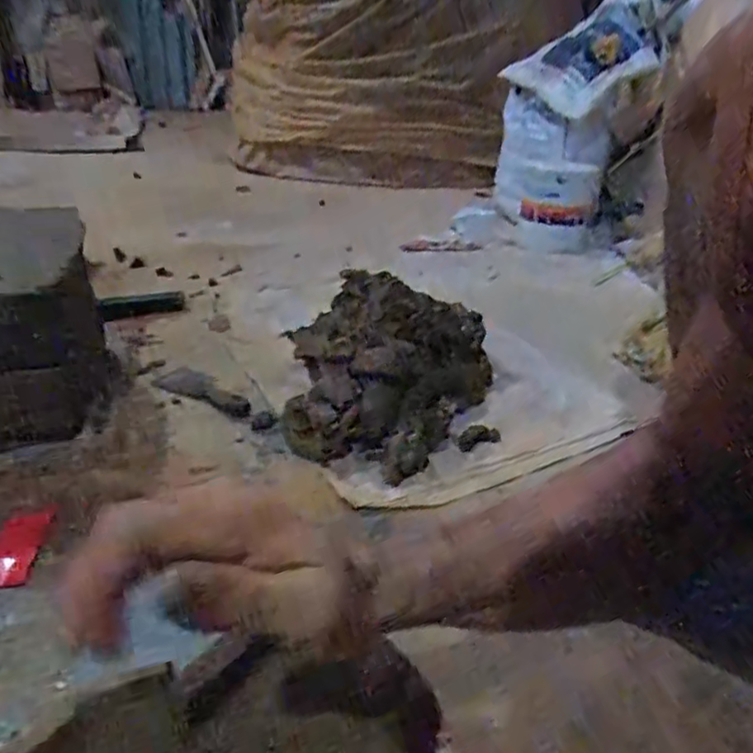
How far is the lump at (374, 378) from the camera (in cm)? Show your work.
Opposite edges: (388, 271), (390, 485)
Real span ≈ 29.5 cm
Span in the image = sqrt((390 - 388)^2 + (485 - 271)^2) = 214 px
Focal length ≈ 660 px
Depth = focal length * real span / span in the image = 660 * 29.5 / 214 = 91.0 cm
